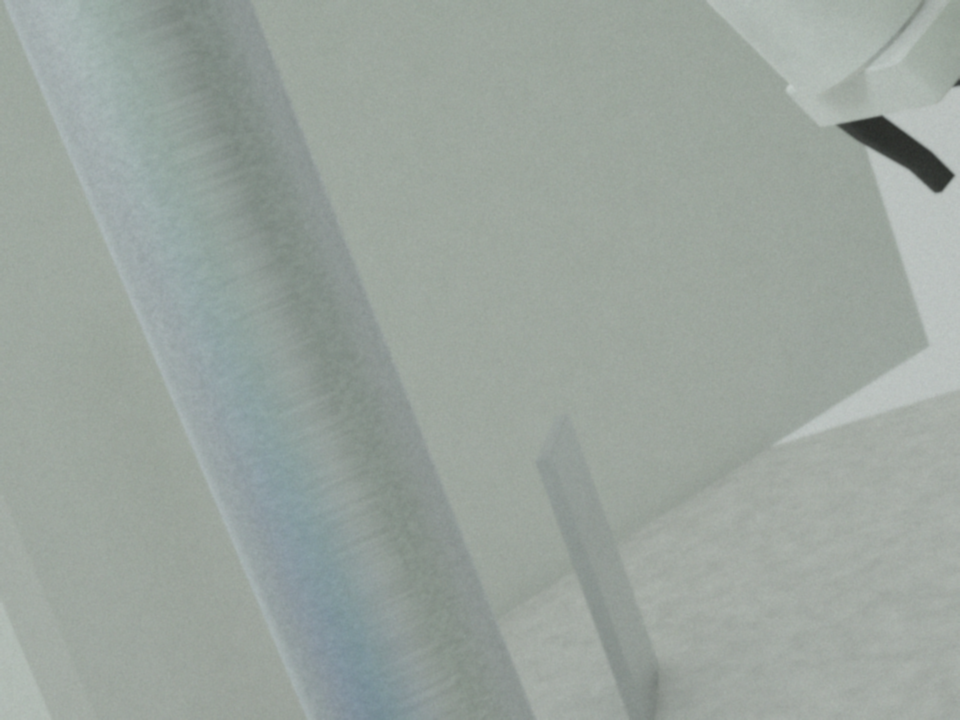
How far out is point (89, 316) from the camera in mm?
3334

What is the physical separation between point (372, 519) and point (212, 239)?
60 millimetres

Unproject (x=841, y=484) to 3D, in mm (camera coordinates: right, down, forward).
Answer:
(998, 344, 4008)

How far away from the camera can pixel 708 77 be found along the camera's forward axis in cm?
465.1

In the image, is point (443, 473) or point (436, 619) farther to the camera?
point (443, 473)

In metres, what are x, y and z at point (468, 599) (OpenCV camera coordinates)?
(-0.002, 0.047, 0.286)

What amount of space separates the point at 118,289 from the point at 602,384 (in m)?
1.50

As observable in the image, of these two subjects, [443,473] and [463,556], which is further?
[443,473]

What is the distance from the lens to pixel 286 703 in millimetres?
3530

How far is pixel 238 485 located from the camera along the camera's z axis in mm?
275

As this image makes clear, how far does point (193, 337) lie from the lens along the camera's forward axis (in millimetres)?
267

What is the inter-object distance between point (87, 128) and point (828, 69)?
41.9cm

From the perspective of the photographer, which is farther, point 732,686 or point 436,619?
point 732,686

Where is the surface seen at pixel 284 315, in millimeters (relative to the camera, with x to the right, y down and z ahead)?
(-36, -8, 267)

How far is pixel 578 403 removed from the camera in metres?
4.18

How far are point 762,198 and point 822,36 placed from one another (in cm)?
423.1

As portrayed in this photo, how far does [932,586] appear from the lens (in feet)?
10.18

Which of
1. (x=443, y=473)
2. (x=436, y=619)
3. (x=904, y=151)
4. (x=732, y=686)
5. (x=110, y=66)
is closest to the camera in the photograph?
(x=110, y=66)

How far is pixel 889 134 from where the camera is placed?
0.70m

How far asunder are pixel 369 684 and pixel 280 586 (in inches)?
0.99

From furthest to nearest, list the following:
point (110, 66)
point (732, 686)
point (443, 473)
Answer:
point (443, 473), point (732, 686), point (110, 66)

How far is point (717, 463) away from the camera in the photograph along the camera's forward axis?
14.743ft

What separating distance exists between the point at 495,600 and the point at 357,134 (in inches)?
51.29
